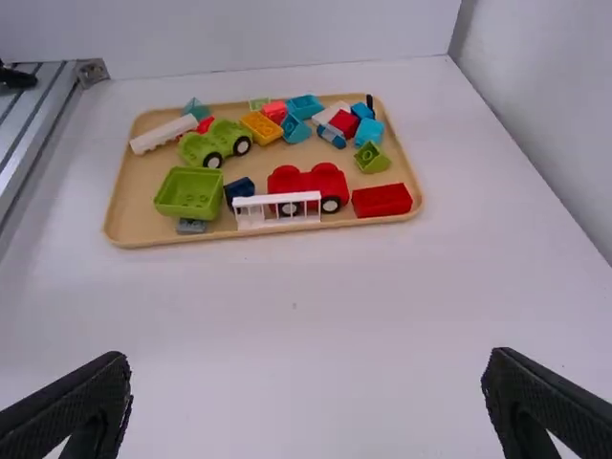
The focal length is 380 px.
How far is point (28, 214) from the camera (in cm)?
45.7
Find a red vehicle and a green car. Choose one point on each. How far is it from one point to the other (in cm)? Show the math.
Red vehicle: at (326, 179), depth ≈ 44.8 cm
Green car: at (226, 139), depth ≈ 50.5 cm
Gap across the image ≈ 14.6 cm
Depth gap = 50.5 - 44.8 = 5.7 cm
Total distance = √(gap across the image² + depth gap²) = √(14.6² + 5.7²) = 15.7 cm
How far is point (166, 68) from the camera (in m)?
0.657
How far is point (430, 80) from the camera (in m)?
0.654
